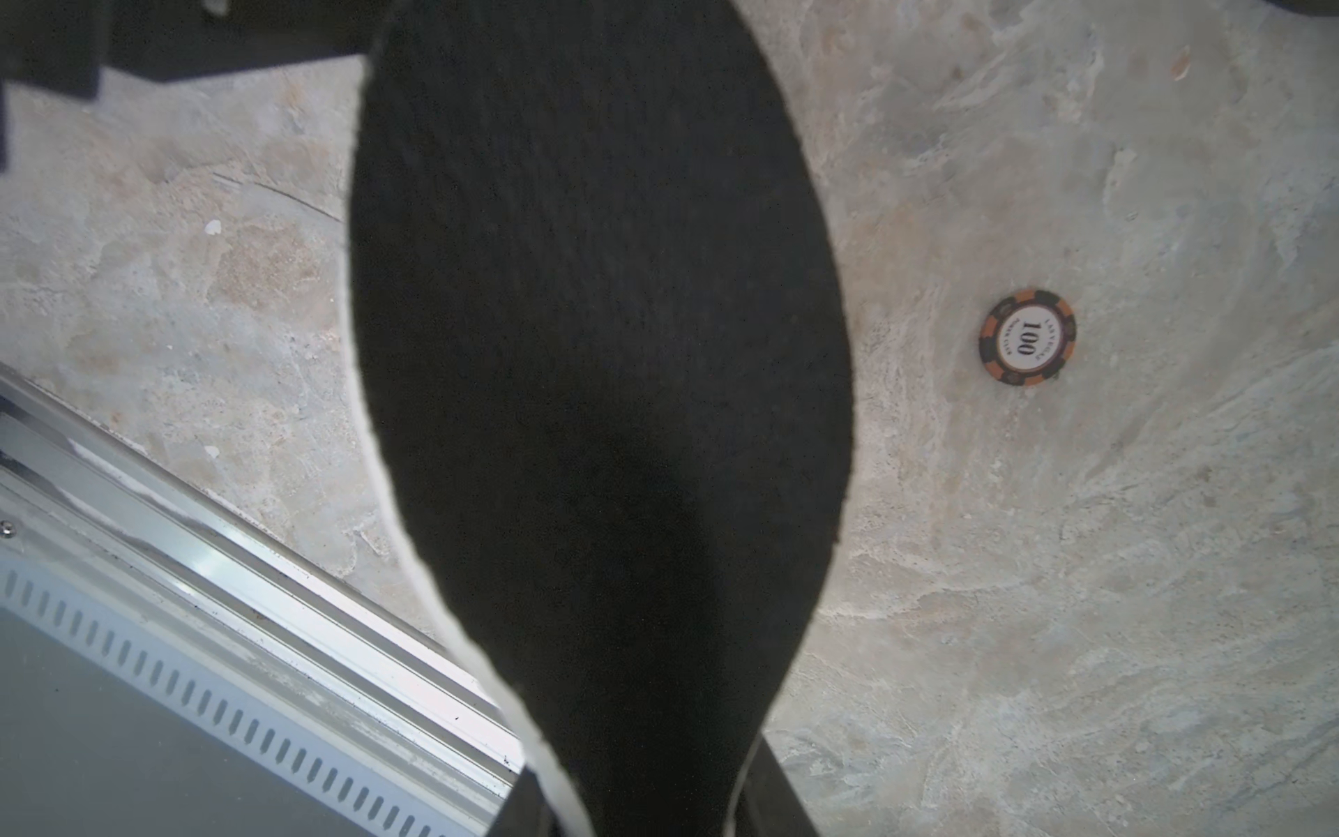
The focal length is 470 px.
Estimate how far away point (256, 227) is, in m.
0.241
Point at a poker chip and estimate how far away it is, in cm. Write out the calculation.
Pixel: (1029, 329)
Edge pixels: (980, 337), (1075, 337)
Apparent span = 1075 - 980 = 95 px
Actual span ≈ 4.3 cm
Depth = focal length × actual span / apparent span = 470 × 4.3 / 95 = 21.3 cm
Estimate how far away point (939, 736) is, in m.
0.257
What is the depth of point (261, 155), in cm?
23.5
